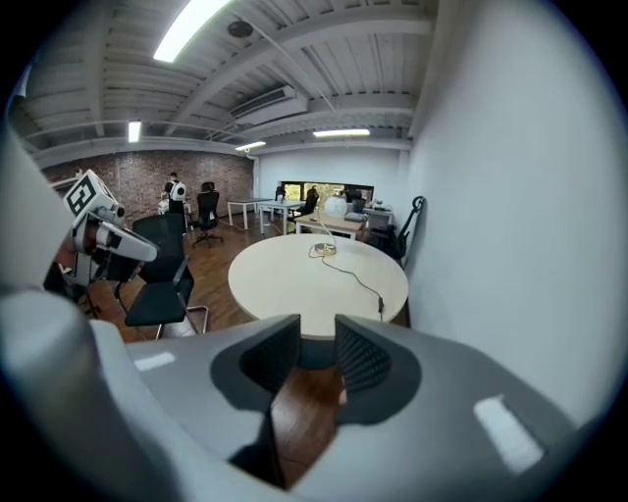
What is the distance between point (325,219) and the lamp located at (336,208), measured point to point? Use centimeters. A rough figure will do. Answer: 108
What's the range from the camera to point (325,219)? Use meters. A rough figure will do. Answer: 1.83
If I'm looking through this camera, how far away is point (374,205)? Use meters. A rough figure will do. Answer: 3.12
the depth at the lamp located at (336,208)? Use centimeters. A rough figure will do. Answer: 76
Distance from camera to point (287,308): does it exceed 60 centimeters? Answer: no
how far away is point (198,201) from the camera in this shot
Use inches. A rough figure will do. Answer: 83
